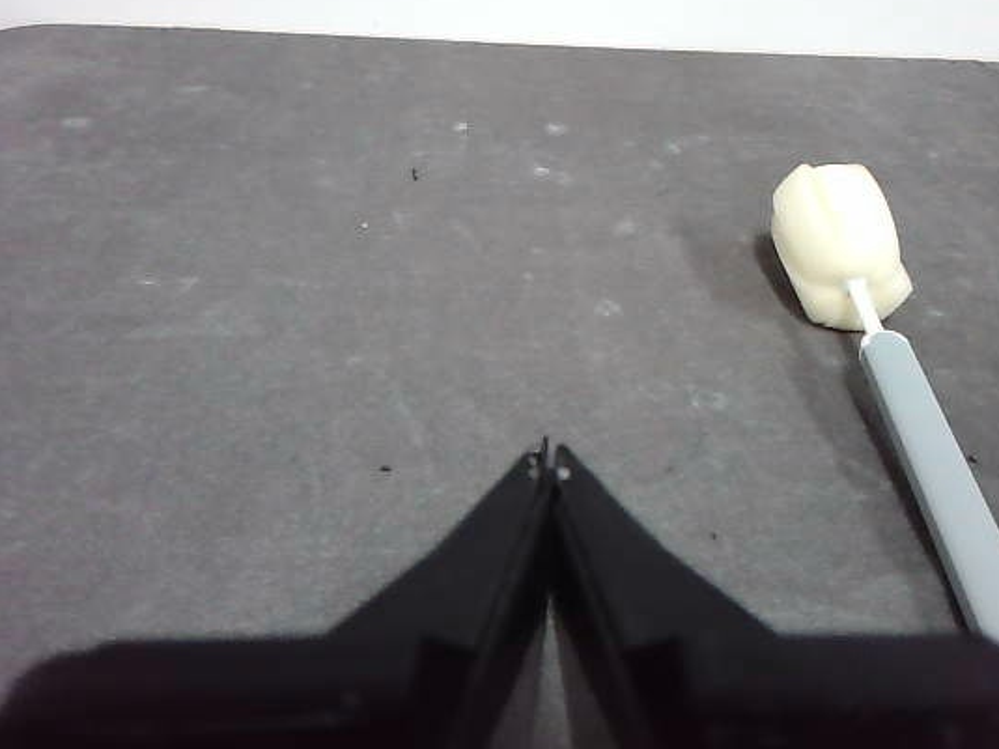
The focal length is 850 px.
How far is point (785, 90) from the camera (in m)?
0.67
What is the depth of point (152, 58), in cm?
62.2
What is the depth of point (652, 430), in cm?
31.9
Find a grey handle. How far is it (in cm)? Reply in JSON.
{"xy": [975, 557], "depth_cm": 26.0}
